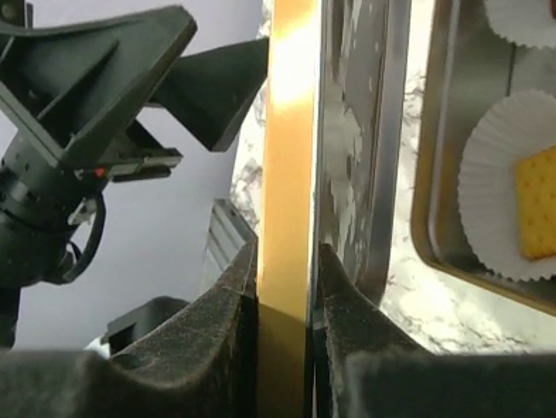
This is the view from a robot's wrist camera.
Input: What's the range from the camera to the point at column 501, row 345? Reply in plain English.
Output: Its depth is about 274 mm.
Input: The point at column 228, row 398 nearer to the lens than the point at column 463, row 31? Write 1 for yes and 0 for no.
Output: 1
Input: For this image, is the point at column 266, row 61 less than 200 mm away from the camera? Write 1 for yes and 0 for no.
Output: 0
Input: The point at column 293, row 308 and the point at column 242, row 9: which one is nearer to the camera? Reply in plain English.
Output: It looks like the point at column 293, row 308 is nearer.
